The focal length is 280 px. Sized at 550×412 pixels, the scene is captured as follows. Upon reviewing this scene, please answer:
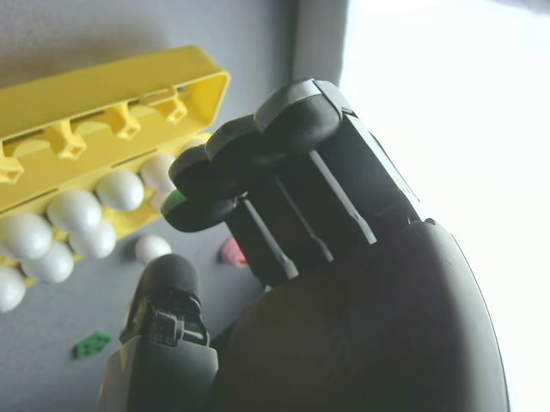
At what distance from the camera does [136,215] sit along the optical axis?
33.4 cm

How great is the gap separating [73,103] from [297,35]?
29.2 centimetres

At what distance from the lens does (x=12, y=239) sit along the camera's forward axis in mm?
225

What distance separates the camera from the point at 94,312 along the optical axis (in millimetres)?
412

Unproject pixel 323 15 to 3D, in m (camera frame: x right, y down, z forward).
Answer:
(0.033, -0.232, 0.319)

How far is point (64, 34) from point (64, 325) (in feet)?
1.196

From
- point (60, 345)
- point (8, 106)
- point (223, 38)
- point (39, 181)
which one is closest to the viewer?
point (8, 106)

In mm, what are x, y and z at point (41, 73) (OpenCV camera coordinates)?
(-194, -112, 211)

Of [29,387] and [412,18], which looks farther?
[29,387]

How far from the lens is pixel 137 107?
26.9 centimetres

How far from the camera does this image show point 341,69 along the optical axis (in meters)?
0.332

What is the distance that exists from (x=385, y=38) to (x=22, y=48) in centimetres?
30.5

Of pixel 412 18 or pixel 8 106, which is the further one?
pixel 412 18

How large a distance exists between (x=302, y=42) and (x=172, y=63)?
8.22 inches

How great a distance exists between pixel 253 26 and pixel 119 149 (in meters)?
0.203

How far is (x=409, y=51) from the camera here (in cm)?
27.5

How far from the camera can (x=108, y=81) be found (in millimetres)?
199

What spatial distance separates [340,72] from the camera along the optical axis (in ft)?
1.098

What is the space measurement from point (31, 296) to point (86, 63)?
0.271m

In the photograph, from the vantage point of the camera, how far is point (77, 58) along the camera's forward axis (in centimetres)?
22.2

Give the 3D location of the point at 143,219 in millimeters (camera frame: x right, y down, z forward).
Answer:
(-182, 0, 340)

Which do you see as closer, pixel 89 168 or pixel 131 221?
pixel 89 168

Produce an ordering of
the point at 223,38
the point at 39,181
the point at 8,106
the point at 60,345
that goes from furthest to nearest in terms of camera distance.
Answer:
the point at 60,345 > the point at 223,38 > the point at 39,181 > the point at 8,106
